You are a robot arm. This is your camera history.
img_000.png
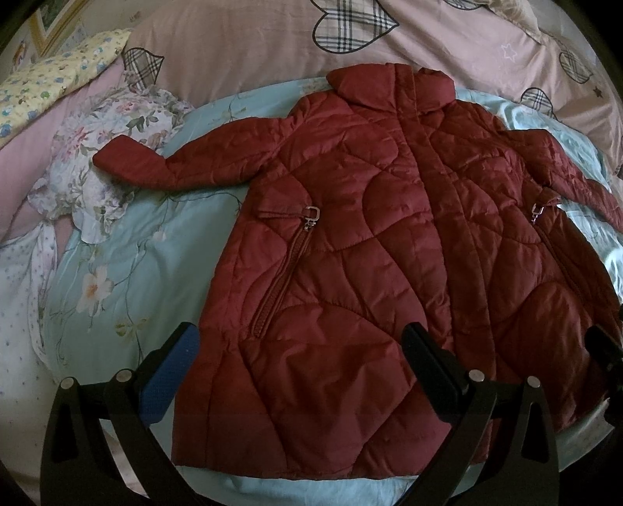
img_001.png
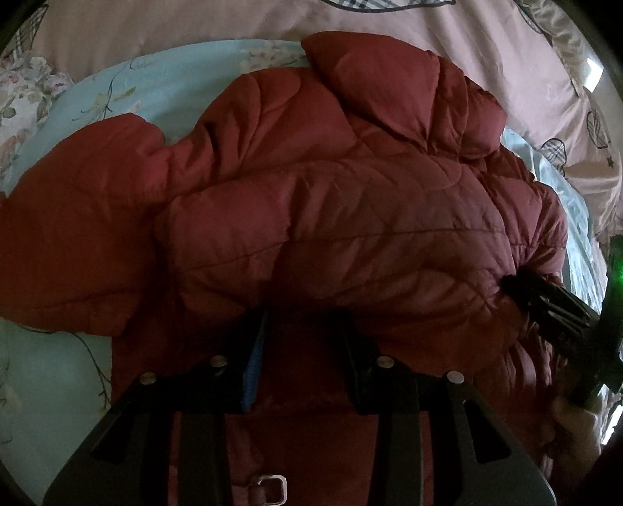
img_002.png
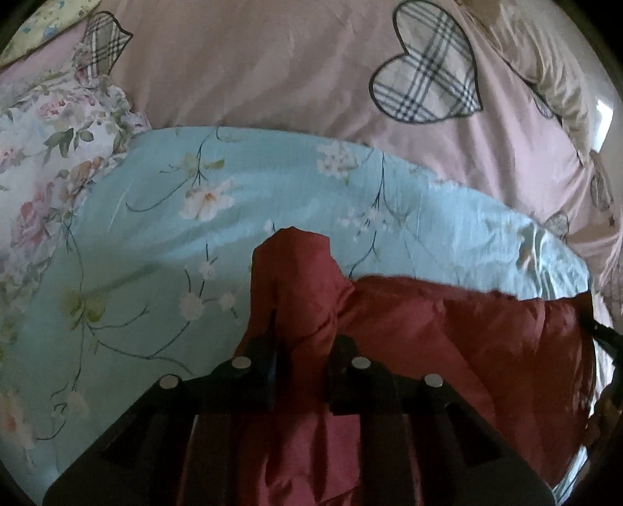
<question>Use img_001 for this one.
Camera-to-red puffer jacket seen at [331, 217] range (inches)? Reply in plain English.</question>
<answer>Roughly 4.4 inches from the viewpoint.</answer>
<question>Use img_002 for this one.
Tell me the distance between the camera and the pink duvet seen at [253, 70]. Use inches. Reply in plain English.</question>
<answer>9.9 inches from the camera.</answer>
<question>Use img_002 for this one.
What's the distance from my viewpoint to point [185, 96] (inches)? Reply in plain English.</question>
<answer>11.0 inches, roughly.</answer>
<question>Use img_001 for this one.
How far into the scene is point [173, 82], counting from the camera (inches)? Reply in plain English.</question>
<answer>It's roughly 7.2 inches from the lens.</answer>
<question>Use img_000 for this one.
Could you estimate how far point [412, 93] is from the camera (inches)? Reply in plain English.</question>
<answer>13.5 inches, roughly.</answer>
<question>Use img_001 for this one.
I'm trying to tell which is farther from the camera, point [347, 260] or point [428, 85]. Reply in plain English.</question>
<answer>Point [428, 85].</answer>
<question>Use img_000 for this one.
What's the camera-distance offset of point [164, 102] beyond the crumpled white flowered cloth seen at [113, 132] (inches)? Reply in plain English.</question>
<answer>That's about 4.2 inches.</answer>
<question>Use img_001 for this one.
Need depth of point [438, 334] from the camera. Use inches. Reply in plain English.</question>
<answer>Estimated at 4.4 inches.</answer>
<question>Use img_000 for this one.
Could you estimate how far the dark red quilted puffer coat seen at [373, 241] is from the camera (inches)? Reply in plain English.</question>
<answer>Maybe 9.4 inches.</answer>
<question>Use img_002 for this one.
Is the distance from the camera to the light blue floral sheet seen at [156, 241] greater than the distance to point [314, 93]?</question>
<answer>no</answer>
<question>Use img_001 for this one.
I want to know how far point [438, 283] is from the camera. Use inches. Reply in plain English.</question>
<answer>4.4 inches, roughly.</answer>
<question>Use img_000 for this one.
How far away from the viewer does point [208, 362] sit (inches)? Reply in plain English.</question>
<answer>Estimated at 6.6 inches.</answer>
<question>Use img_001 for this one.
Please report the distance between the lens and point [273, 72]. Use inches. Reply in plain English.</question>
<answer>Close to 6.4 inches.</answer>
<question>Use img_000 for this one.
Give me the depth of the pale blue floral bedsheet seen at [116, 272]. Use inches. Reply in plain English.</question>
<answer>12.5 inches, roughly.</answer>
